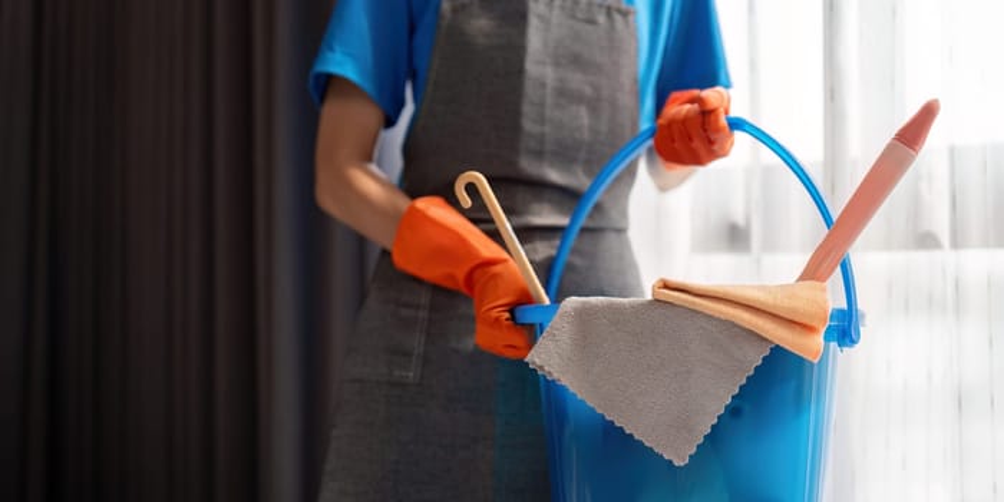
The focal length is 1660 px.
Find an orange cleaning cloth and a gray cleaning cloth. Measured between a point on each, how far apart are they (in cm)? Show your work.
Orange cleaning cloth: pixel (760, 310), depth: about 150.7 cm
Gray cleaning cloth: pixel (650, 366), depth: about 153.7 cm
Gap across the image: about 11.1 cm
Depth gap = 153.7 - 150.7 = 3.0 cm
Distance = sqrt(gap across the image^2 + depth gap^2) = sqrt(11.1^2 + 3.0^2) = 11.5 cm
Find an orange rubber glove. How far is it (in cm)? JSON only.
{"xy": [465, 270], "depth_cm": 178.6}
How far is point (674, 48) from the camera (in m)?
2.091
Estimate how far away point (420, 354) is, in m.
1.929
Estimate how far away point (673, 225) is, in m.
2.235
